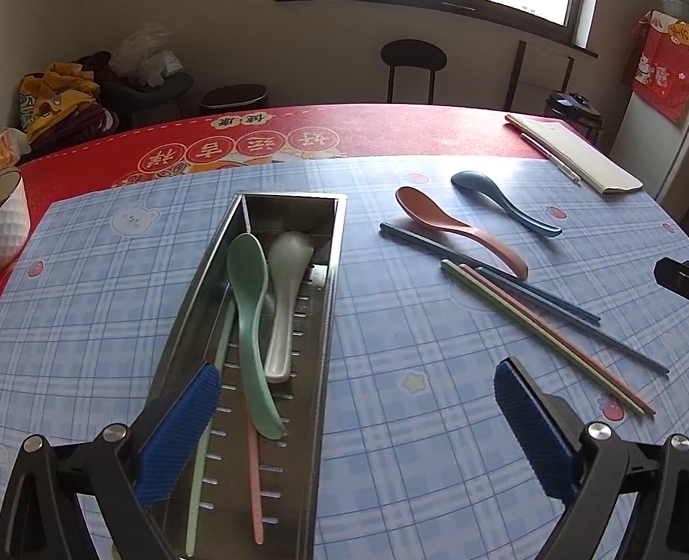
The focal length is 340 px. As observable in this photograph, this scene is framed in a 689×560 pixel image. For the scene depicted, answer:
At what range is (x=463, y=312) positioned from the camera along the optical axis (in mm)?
251

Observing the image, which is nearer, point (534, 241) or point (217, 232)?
point (217, 232)

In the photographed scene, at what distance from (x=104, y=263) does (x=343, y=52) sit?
1140 mm

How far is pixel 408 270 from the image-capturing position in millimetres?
278

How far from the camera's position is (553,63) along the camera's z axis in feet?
3.733

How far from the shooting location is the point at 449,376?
0.214 metres

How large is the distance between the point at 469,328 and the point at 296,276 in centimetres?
13.6

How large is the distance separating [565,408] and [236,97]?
3.802 feet

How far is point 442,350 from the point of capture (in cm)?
22.8

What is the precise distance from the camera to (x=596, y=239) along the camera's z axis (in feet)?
1.056

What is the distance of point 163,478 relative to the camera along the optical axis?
2.63 inches

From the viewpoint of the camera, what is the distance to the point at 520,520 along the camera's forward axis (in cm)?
14.4

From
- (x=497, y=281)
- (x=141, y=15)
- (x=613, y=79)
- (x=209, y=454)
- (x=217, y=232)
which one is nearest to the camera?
(x=209, y=454)

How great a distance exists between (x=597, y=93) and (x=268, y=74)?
5.603ft

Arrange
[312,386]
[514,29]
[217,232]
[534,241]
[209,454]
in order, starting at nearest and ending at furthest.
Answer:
[209,454] < [312,386] < [217,232] < [534,241] < [514,29]

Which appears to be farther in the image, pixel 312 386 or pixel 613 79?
pixel 613 79

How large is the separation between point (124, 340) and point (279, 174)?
0.245 m

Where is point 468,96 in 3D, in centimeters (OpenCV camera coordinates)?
(53.3, -79.3, 124.2)

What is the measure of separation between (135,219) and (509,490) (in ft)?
1.337

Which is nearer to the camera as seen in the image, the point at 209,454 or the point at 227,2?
the point at 209,454

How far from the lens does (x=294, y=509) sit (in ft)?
0.506

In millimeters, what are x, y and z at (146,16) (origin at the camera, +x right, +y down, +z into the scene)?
(-697, -892, 746)

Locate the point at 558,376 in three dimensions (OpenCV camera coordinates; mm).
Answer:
(159, 74, 210)
